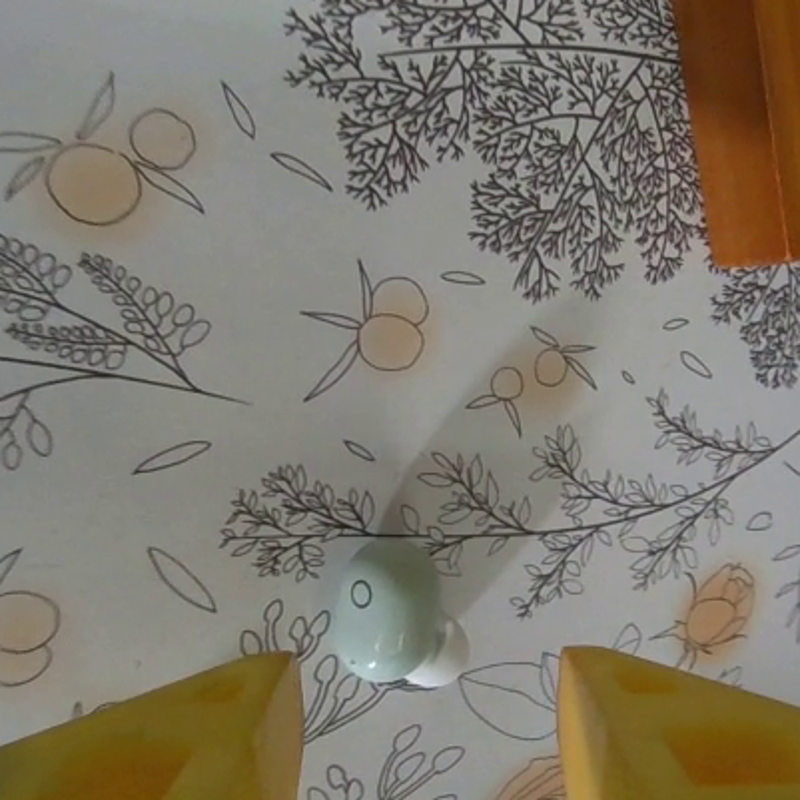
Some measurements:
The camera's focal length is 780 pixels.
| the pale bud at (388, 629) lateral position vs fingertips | 0.6cm left. |
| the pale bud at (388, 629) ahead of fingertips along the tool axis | 1.9cm. |
